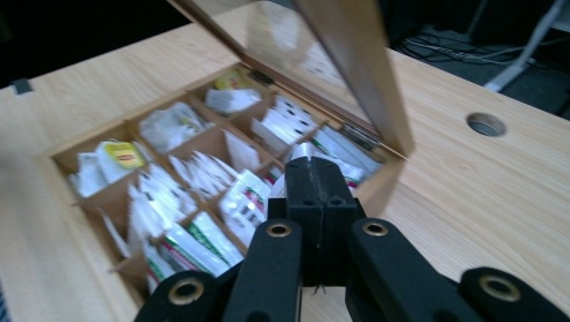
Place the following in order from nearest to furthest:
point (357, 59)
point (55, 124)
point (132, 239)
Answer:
point (357, 59), point (132, 239), point (55, 124)

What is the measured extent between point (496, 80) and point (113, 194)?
1.90 metres

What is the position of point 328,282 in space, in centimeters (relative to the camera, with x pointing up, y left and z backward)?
(-3.4, -1.2, -8.3)

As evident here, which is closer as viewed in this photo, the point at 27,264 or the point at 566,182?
the point at 27,264

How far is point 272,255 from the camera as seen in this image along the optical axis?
0.210 ft

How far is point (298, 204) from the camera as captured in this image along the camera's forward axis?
0.273 ft

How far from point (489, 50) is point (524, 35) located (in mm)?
183

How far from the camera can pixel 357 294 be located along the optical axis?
7.3cm

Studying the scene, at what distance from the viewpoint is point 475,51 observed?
1.83m

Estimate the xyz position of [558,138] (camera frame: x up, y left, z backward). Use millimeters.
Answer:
(29, -347, -368)

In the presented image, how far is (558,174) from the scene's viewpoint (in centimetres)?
32.9

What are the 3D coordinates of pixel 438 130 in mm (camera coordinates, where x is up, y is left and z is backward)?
(40, -200, -380)

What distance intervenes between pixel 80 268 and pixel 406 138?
300 mm

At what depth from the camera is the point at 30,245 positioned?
0.910 feet

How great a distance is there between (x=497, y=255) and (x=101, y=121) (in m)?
0.48

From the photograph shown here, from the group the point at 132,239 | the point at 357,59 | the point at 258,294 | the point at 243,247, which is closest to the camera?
the point at 258,294

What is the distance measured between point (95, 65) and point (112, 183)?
0.37m

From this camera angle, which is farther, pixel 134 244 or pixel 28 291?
pixel 28 291

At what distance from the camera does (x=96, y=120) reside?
0.40 metres

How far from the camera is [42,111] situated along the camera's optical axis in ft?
1.36

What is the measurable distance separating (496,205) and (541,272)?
7.0 cm

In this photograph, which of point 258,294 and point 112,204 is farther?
point 112,204

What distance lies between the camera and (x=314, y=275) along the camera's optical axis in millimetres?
83
